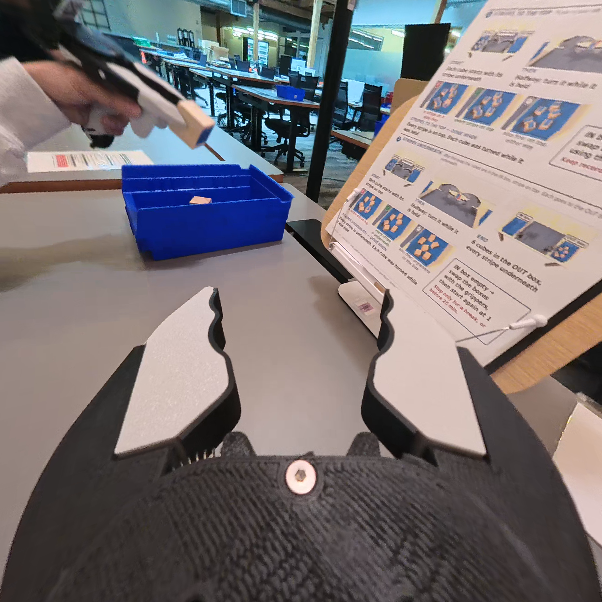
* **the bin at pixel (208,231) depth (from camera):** 46.9 cm
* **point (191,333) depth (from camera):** 9.2 cm
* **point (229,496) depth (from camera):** 4.7 cm
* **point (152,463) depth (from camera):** 5.5 cm
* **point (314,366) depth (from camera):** 34.4 cm
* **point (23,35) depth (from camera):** 28.5 cm
